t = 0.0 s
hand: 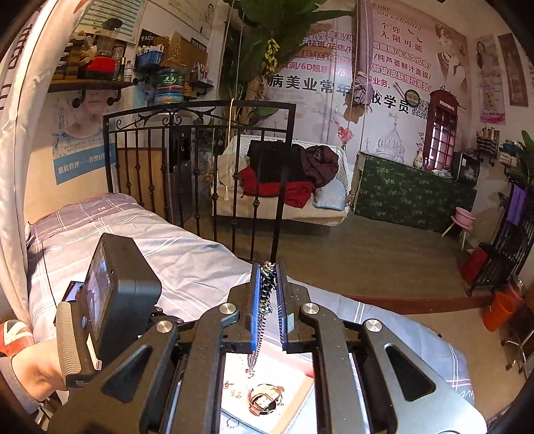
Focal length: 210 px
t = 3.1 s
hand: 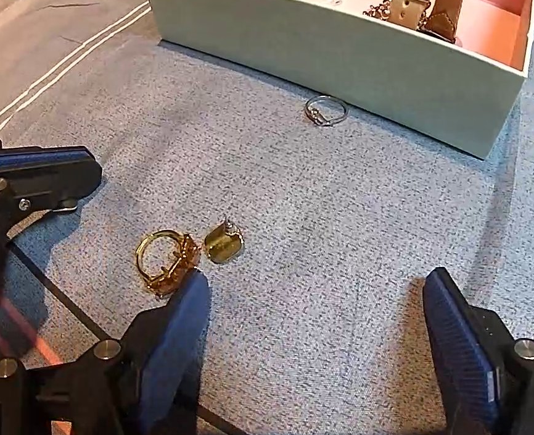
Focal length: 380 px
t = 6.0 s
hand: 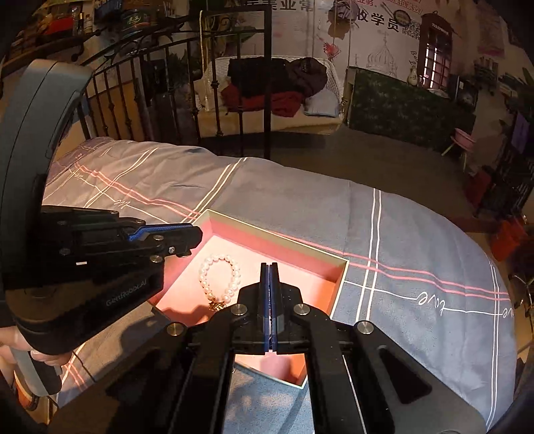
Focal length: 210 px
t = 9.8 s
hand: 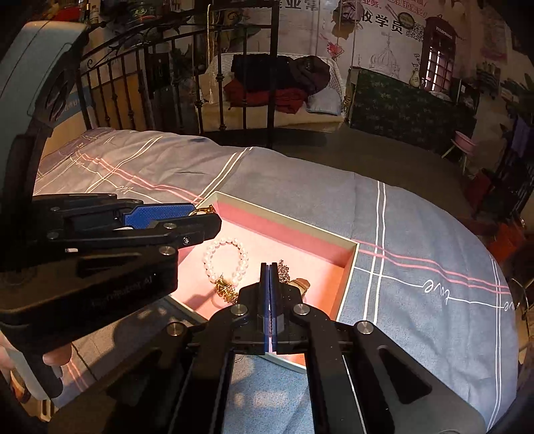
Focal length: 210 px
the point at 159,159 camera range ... 0.45 m.
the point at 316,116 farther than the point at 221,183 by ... 0.86 m.
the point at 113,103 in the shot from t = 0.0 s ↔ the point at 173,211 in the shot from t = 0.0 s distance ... 0.96 m.
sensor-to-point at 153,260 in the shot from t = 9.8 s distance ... 0.07 m.
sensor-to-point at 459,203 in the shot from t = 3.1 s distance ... 0.13 m.
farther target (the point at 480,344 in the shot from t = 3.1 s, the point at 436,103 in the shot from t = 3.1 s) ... The point at 436,103 in the shot from t = 3.1 s.
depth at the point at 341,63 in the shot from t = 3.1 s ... 0.15 m.
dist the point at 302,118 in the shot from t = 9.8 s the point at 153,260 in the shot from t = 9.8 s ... 1.39 m.
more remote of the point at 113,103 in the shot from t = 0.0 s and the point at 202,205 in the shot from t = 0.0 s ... The point at 202,205 in the shot from t = 0.0 s.
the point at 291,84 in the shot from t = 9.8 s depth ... 1.29 m.
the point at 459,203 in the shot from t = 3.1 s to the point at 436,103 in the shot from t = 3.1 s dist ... 0.04 m.
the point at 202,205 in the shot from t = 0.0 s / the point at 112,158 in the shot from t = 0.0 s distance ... 0.92 m.
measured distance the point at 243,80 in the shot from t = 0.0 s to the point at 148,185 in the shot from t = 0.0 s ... 1.46 m.
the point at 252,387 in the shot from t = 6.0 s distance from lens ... 0.15 m.
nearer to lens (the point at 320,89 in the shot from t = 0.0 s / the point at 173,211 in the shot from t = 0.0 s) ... The point at 173,211 in the shot from t = 0.0 s.
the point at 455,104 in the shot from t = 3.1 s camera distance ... 0.13 m.
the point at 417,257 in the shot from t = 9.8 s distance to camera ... 0.25 m.
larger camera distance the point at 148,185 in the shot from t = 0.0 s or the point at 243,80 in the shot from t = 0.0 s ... The point at 243,80 in the shot from t = 0.0 s.
